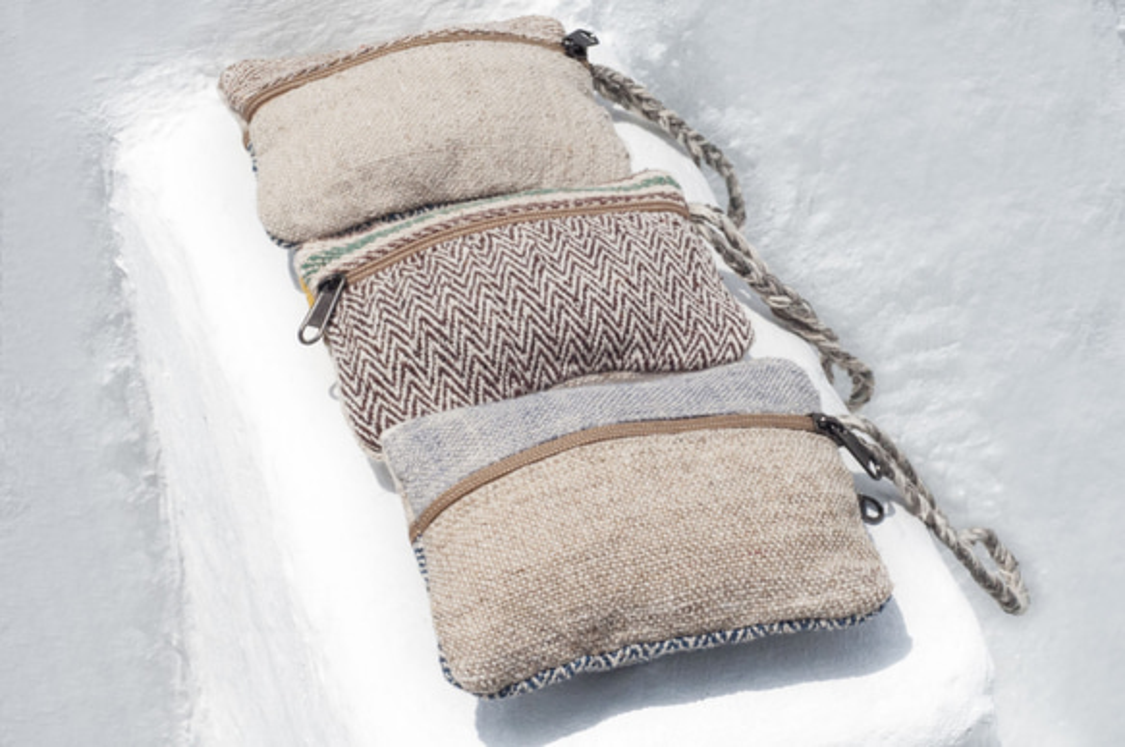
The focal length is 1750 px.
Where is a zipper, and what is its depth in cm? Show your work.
Location: (630, 433)
Edges: (413, 522), (834, 417)
Apparent size = √((834 − 413)² + (522 − 417)²) = 434 px
Actual size ≈ 12.0 cm
Distance = focal length × actual size ÷ apparent size = 1750 × 12.0 ÷ 434 = 48.4 cm
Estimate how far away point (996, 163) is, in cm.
69.5
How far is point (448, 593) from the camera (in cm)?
47.2
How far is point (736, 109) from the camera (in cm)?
71.2
